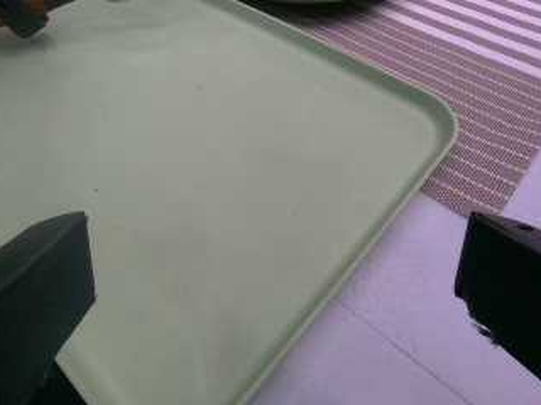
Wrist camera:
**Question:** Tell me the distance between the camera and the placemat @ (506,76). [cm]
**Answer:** I'd say 29.0 centimeters.

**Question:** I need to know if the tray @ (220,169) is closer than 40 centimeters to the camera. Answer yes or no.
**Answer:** yes

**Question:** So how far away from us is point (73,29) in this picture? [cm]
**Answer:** About 31.0 centimeters.

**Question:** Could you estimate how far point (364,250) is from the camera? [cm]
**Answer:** 19.6 centimeters.

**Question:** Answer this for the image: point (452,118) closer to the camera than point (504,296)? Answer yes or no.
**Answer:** no

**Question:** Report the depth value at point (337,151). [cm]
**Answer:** Around 24.1 centimeters.

